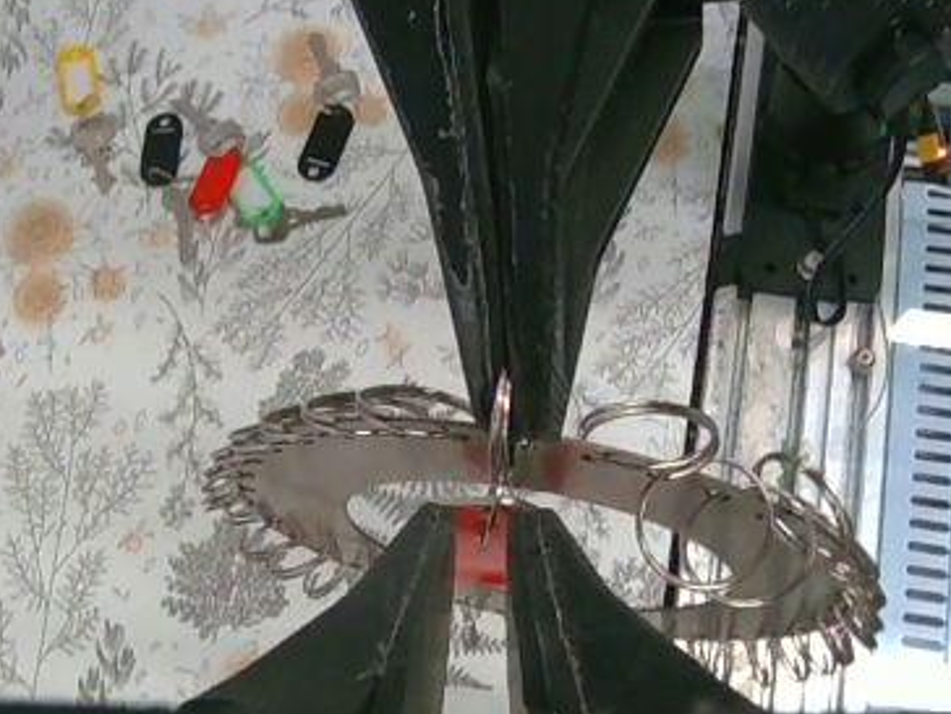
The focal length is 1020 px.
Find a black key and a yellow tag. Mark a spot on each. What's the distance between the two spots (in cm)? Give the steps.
Black key: at (325, 145), depth ~ 56.4 cm
Yellow tag: at (77, 66), depth ~ 60.0 cm
Difference across the image ~ 16.4 cm
Depth difference = 60.0 - 56.4 = 3.6 cm
Distance = sqrt(difference across the image**2 + depth difference**2) = sqrt(16.4**2 + 3.6**2) = 16.8 cm
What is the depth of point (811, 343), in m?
0.508
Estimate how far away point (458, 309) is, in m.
0.144
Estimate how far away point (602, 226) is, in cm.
16.6
